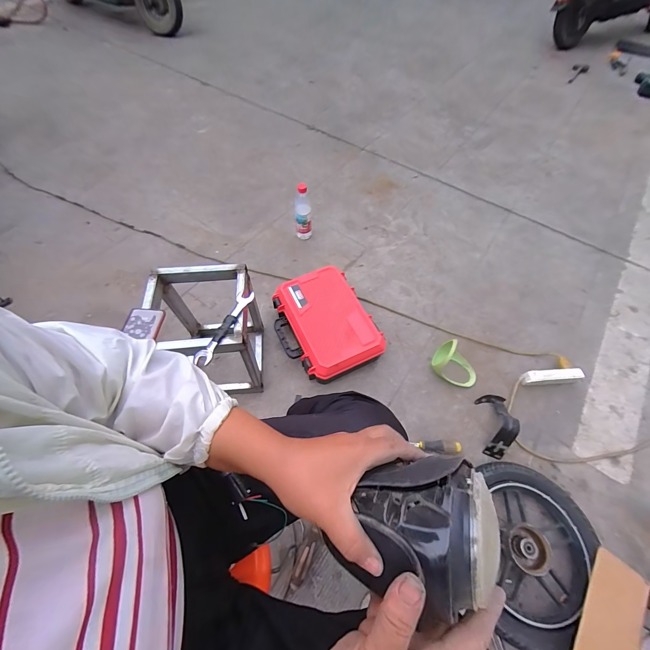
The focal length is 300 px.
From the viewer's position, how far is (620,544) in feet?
2.52

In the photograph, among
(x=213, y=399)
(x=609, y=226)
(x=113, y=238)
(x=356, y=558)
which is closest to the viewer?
(x=356, y=558)

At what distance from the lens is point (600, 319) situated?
1.12 m

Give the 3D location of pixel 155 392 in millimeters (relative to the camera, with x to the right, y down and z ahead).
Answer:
(-164, 66, 289)

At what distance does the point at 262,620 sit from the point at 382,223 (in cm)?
136.5

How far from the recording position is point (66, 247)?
49.24 inches

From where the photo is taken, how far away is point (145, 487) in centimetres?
23.3

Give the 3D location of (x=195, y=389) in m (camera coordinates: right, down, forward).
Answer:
(-0.129, 0.064, 0.297)

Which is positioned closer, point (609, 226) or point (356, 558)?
point (356, 558)

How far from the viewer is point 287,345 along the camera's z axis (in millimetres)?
965

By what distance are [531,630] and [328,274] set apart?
39.88 inches

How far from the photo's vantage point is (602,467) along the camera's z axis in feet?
2.82

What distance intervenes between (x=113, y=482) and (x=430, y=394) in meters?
0.91

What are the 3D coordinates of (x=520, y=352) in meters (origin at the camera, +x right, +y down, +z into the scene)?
(0.678, 0.095, 1.036)

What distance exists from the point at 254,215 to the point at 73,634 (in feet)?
4.69

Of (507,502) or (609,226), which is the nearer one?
(507,502)

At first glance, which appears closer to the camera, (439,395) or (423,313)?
(439,395)

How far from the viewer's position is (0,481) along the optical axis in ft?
0.47

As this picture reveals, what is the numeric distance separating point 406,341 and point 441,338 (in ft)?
0.40

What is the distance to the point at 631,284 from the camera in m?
1.22

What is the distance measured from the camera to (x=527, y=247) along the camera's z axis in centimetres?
132.5

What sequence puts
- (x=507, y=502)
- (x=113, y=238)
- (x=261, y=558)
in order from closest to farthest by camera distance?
(x=261, y=558), (x=507, y=502), (x=113, y=238)

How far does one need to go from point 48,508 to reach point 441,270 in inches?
50.52
